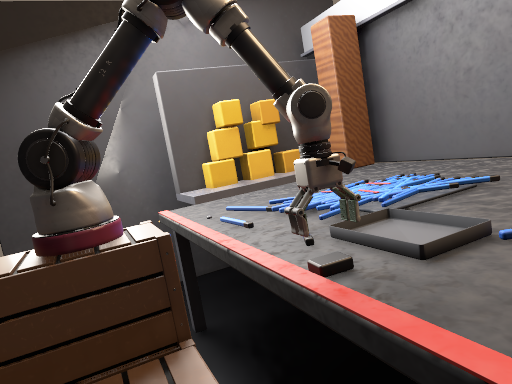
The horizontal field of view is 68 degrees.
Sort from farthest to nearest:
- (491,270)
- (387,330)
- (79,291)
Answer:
(79,291), (491,270), (387,330)

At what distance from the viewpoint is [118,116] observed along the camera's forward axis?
2878 millimetres

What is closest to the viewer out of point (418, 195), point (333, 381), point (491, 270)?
point (491, 270)

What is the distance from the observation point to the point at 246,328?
214.0 cm

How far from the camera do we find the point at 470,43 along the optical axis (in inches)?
79.19

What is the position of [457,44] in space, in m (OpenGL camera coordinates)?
(1.108, 0.811, -2.078)

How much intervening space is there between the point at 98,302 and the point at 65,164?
27.9 centimetres

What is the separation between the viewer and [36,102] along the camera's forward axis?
2.65 metres

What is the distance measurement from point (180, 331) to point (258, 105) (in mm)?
2186

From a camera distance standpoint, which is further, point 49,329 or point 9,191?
point 9,191

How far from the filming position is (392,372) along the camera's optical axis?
1.55 metres

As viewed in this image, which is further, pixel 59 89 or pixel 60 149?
pixel 59 89

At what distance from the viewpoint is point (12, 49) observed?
258.1 centimetres

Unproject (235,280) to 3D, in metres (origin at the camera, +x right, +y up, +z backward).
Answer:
(-0.160, -0.691, -2.950)

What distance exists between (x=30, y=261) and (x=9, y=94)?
2.36m

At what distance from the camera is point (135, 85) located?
2.92 metres

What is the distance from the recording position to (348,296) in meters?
0.64

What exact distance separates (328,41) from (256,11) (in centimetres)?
103.2

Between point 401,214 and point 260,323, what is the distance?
1.35m

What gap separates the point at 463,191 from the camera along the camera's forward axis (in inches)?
52.63

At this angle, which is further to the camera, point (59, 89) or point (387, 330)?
point (59, 89)

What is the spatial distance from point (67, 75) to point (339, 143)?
79.48 inches

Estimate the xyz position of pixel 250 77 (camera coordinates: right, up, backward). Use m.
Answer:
(-0.042, 0.876, -2.891)
